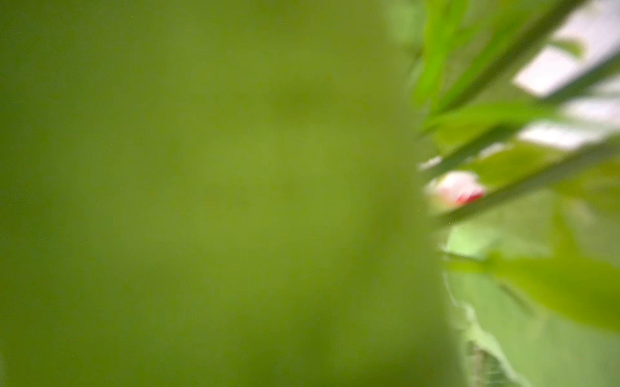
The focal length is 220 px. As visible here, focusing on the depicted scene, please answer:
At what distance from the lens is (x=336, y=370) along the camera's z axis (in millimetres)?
62
